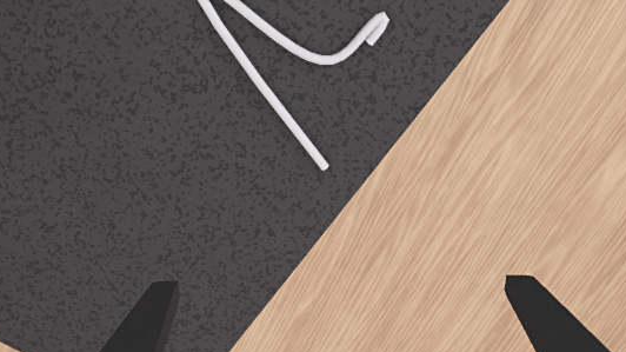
**In the wrist camera's image, what's the vertical gap between pixel (28, 10) and the gripper's pointing direction? Answer in a sentence.**
Moving 2.9 cm up aligns it.

**How far do I need to slide sideways to line up with pixel (200, 118)? Tell me briefly.**
Approximately 8.3 cm to the left.

**Forward gap along the tool axis between gripper tips and pixel (28, 10)? Tell me briefly.**
30.6 cm.

**Pixel (145, 273) on the left side of the tool?**
yes

**Which way to pixel (28, 10) from the tool tip, left or right? Answer in a sentence.**
The answer is left.

